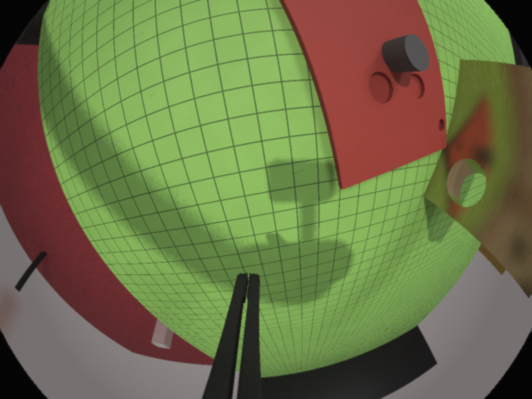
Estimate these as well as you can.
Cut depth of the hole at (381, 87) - 5 millimeters
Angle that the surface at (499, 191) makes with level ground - 90 deg
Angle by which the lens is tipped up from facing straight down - 28 deg
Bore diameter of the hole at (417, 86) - 25 millimeters
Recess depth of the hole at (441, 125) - 6 millimeters
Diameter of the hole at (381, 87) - 27 millimeters
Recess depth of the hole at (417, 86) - 5 millimeters
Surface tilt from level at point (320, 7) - 0 deg
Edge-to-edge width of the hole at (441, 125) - 14 millimeters
